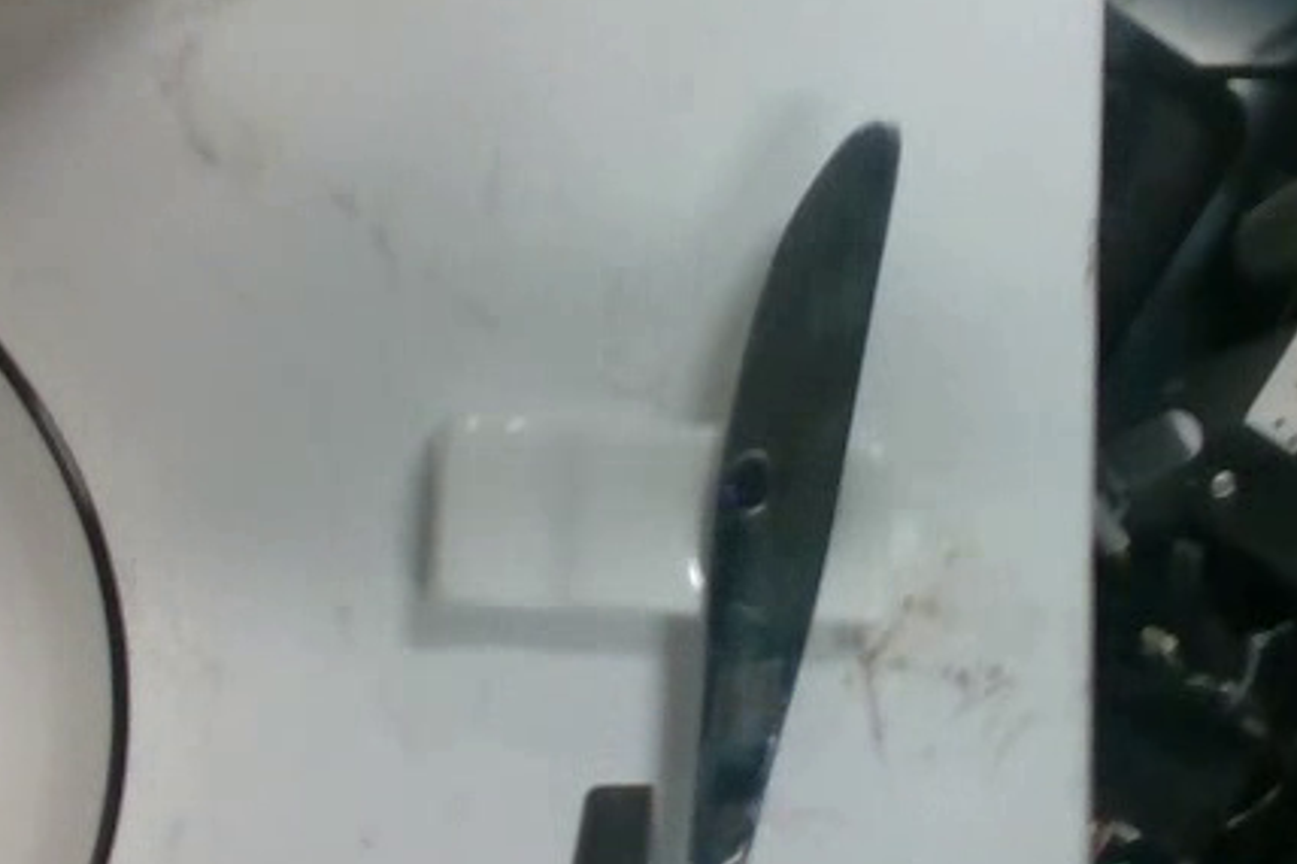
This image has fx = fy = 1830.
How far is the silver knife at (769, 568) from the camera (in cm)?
27.8
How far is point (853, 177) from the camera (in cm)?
29.2
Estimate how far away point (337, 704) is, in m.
0.283
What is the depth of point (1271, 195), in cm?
69.9
